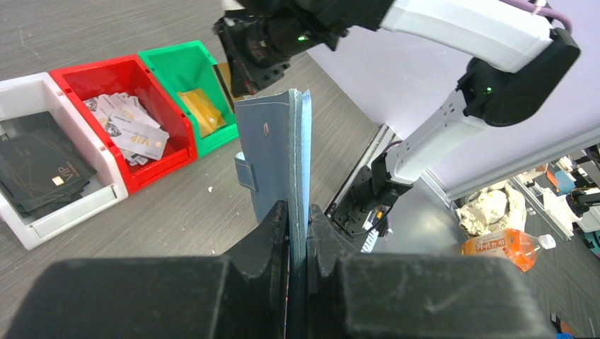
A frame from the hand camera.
[INFO] viewer distance to the red plastic bin seen at column 119, row 74: 461 mm
[INFO] the red plastic bin seen at column 119, row 74 long side: 183 mm
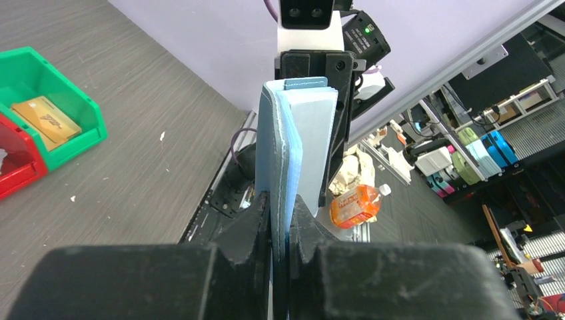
[INFO] viewer distance to the green bin seen at column 32, row 79: 499 mm
[INFO] the dark blue cover seen at column 501, row 151 long side: 517 mm
